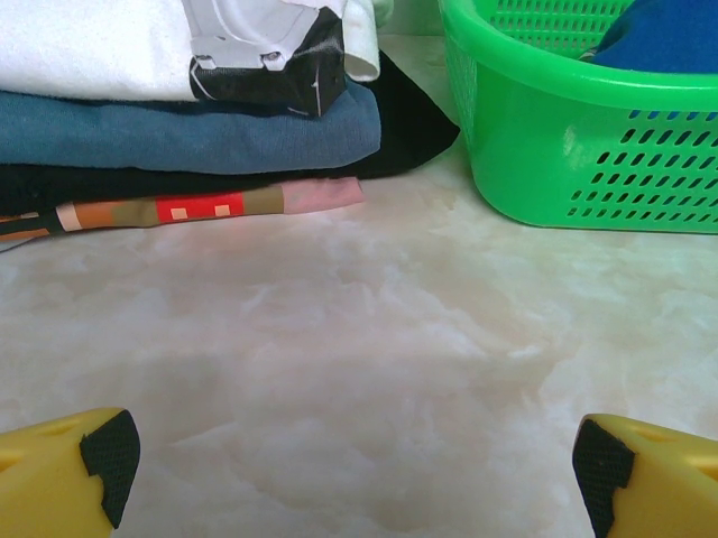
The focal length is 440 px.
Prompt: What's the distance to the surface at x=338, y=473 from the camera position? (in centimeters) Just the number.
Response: 15.0

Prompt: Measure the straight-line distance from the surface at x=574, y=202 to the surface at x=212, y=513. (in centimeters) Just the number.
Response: 20.3

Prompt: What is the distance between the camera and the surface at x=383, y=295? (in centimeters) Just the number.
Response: 20.2

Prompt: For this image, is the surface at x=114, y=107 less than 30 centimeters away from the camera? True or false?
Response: true

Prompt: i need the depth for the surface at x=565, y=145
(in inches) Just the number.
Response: 7.2

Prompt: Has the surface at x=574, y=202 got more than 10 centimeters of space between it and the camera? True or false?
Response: true

